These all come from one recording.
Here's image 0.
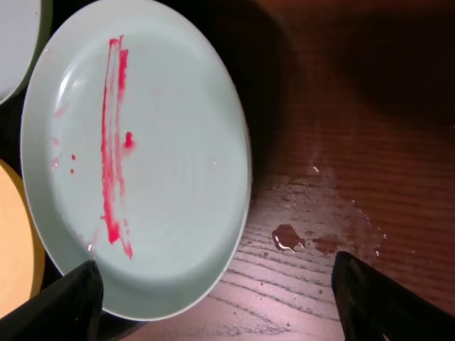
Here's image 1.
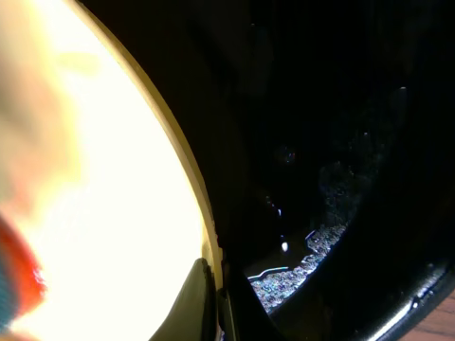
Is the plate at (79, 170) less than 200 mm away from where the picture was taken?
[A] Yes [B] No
A
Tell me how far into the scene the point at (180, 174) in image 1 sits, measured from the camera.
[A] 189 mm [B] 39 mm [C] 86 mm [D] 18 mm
C
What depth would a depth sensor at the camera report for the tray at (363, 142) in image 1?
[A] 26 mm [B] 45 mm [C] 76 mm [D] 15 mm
C
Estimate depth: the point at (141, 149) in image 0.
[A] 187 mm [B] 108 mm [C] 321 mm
A
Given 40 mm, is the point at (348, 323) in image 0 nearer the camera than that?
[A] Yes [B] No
B
